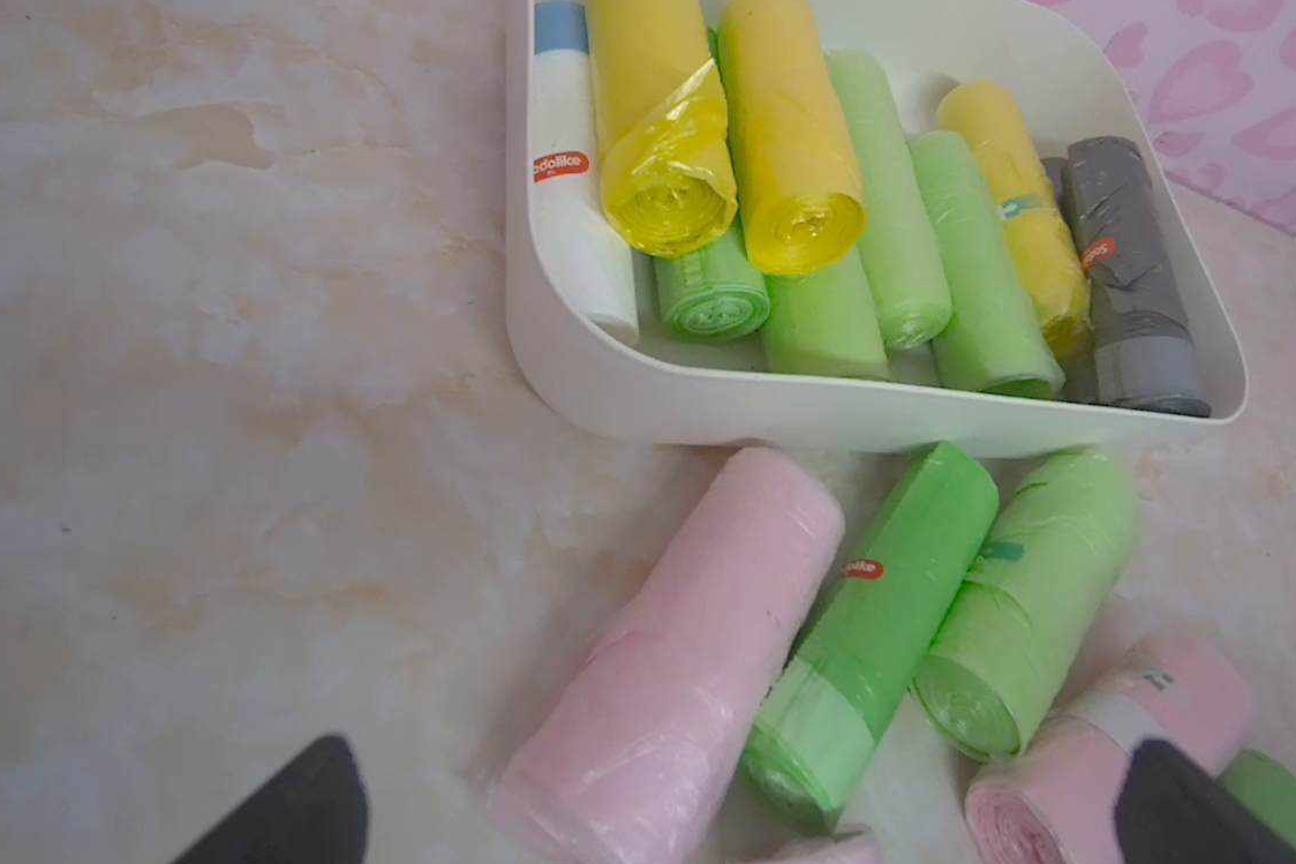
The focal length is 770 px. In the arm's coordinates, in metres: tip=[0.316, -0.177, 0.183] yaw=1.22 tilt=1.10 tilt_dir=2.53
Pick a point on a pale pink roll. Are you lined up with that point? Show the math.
Pale pink roll: at (605, 796)
Going straight down, the gripper lands at: (470, 831)
Error right in the image ≈ 0.025 m
Error up in the image ≈ 0.006 m
Image right, in the arm's axes = (cos(yaw), sin(yaw)) = (cos(1.22), sin(1.22)) = (0.344, 0.939)
Image up, in the arm's axes = (-sin(yaw), cos(yaw)) = (-0.939, 0.344)
Move = error right × image right + error up × image up = 0.025 × (0.344, 0.939) + 0.006 × (-0.939, 0.344) = (0.003, 0.026) m
New position = tip + move = (0.316, -0.177) + (0.003, 0.026) = (0.319, -0.151) m
Distance to move = √(0.003² + 0.026²) = 0.026 m
Lined up (within 0.02 m)? 0.026 ≥ 0.02, so no
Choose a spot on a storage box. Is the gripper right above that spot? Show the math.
Storage box: at (943, 28)
Going straight down, the gripper lands at: (470, 831)
Error right in the image ≈ 0.194 m
Error up in the image ≈ 0.383 m
Image right, in the arm's axes = (cos(yaw), sin(yaw)) = (cos(1.22), sin(1.22)) = (0.344, 0.939)
Image up, in the arm's axes = (-sin(yaw), cos(yaw)) = (-0.939, 0.344)
Move = error right × image right + error up × image up = 0.194 × (0.344, 0.939) + 0.383 × (-0.939, 0.344) = (-0.293, 0.314) m
New position = tip + move = (0.316, -0.177) + (-0.293, 0.314) = (0.023, 0.137) m
Distance to move = √((-0.293)² + 0.314²) = 0.429 m
Lined up (within 0.02 m)? 0.429 ≥ 0.02, so no
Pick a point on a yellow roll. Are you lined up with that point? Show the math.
Yellow roll: at (660, 95)
Going straight down, the gripper lands at: (470, 831)
Error right in the image ≈ 0.014 m
Error up in the image ≈ 0.213 m
Image right, in the arm's axes = (cos(yaw), sin(yaw)) = (cos(1.22), sin(1.22)) = (0.344, 0.939)
Image up, in the arm's axes = (-sin(yaw), cos(yaw)) = (-0.939, 0.344)
Move = error right × image right + error up × image up = 0.014 × (0.344, 0.939) + 0.213 × (-0.939, 0.344) = (-0.195, 0.086) m
New position = tip + move = (0.316, -0.177) + (-0.195, 0.086) = (0.121, -0.091) m
Distance to move = √((-0.195)² + 0.086²) = 0.213 m
Lined up (within 0.02 m)? 0.213 ≥ 0.02, so no
